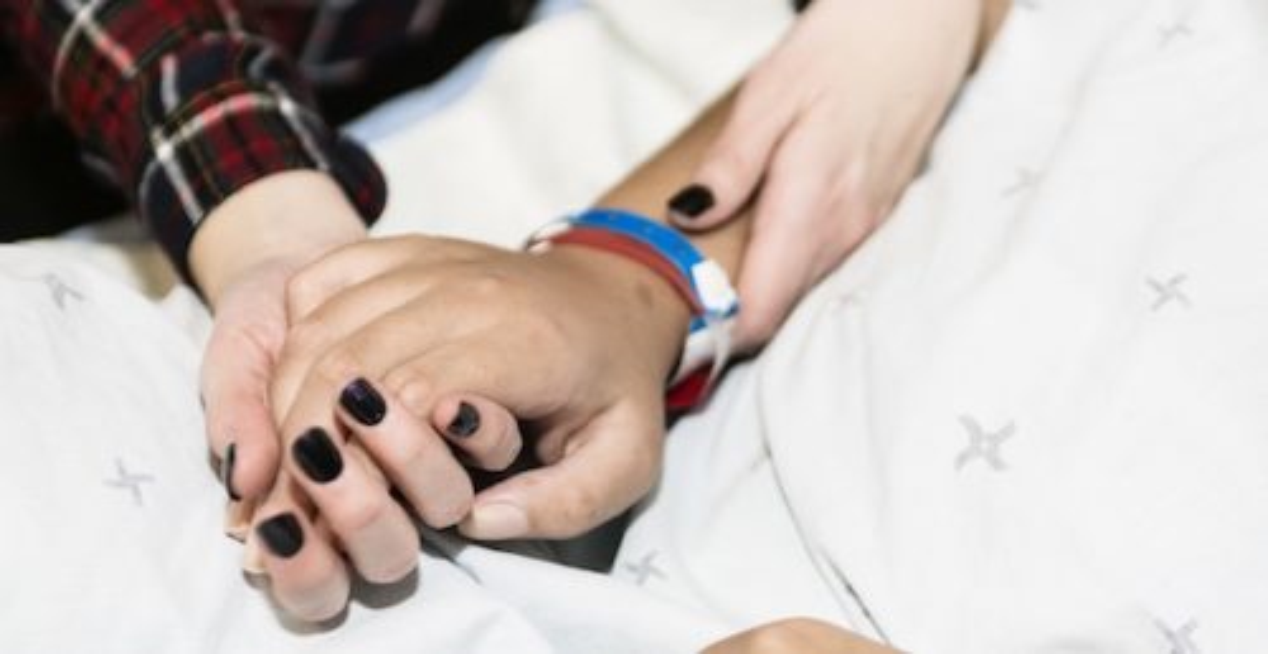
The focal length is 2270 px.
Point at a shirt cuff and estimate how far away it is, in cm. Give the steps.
Position in the image: (242, 160)
Edge pixels: (135, 181), (356, 143)
Span in the image = sqrt((356 - 135)^2 + (181 - 143)^2) = 224 px
Real span: about 8.2 cm
Depth = focal length * real span / span in the image = 2270 * 8.2 / 224 = 83.1 cm
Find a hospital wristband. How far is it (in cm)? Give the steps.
Position in the image: (675, 275)
Edge pixels: (594, 209), (726, 361)
Span in the image = sqrt((726 - 594)^2 + (361 - 209)^2) = 201 px
Real span: about 7.2 cm
Depth = focal length * real span / span in the image = 2270 * 7.2 / 201 = 81.3 cm
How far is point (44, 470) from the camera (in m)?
0.682
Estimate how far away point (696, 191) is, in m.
0.832
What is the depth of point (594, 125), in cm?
93.9
